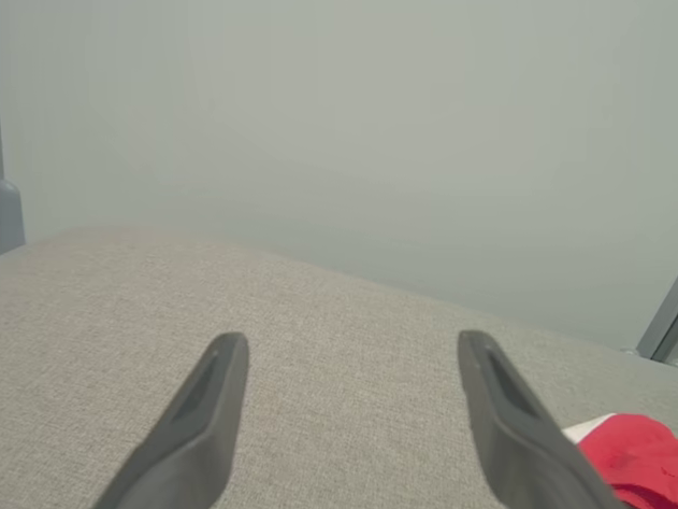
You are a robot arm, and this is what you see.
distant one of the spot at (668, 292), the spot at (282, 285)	the spot at (668, 292)
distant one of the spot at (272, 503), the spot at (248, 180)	the spot at (248, 180)
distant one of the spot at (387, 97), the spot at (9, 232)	the spot at (9, 232)
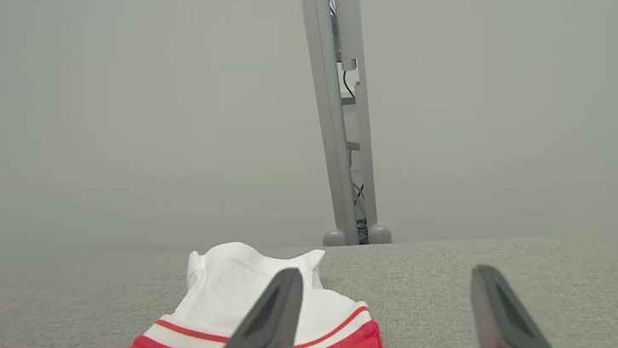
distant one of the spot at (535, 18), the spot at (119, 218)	the spot at (119, 218)
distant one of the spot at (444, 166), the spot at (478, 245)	the spot at (444, 166)
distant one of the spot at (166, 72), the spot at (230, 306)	the spot at (166, 72)
